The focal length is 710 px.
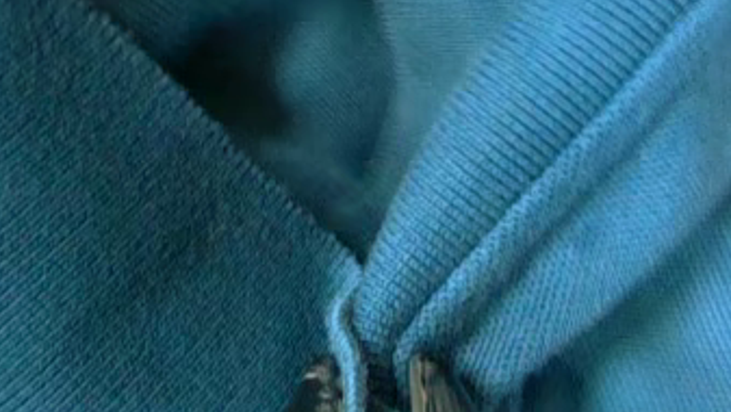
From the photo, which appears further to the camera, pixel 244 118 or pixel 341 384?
pixel 244 118

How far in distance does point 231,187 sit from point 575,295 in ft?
0.18

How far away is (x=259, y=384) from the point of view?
0.11 meters

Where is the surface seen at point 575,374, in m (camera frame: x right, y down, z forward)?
(0.034, 0.027, 0.117)

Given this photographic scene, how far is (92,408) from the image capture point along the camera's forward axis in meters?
0.11

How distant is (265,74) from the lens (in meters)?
0.14

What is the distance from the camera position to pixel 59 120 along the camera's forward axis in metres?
0.10

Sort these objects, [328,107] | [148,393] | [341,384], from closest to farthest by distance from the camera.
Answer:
[341,384] < [148,393] < [328,107]

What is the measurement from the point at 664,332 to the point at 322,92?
0.252 feet

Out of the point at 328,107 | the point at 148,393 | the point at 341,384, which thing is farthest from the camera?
the point at 328,107

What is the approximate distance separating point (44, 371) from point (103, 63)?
45 mm

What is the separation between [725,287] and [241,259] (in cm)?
7.6

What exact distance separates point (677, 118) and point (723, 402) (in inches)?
1.85

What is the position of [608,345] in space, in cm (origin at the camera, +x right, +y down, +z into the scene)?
(3.9, 2.2, 11.5)

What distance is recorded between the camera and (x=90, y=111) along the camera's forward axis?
0.10 metres

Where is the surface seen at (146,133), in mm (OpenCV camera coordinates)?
(-33, -11, 108)

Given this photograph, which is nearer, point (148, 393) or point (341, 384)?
point (341, 384)

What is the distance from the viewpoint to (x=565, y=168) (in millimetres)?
91

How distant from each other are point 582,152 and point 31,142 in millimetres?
75

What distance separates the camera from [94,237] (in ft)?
0.34

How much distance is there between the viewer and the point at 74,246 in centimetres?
10.3

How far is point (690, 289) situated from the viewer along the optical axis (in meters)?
0.11

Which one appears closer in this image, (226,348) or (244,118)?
(226,348)
